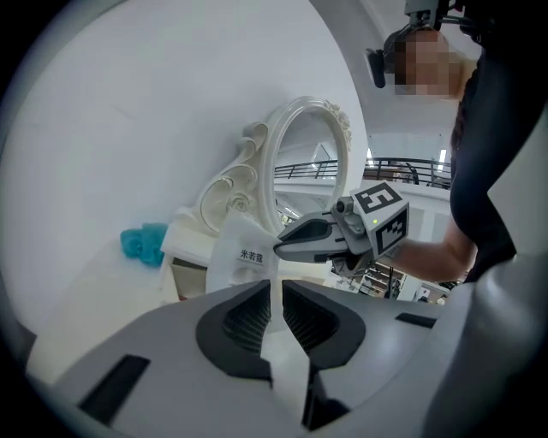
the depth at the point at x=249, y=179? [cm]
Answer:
Roughly 32.3cm
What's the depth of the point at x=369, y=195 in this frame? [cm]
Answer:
Roughly 15.7cm
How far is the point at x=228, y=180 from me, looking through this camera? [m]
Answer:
Roughly 0.290m
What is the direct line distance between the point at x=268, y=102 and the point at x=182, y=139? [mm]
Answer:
Roughly 294mm
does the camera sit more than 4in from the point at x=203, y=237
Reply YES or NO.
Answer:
YES
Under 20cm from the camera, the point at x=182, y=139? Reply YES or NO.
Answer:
NO
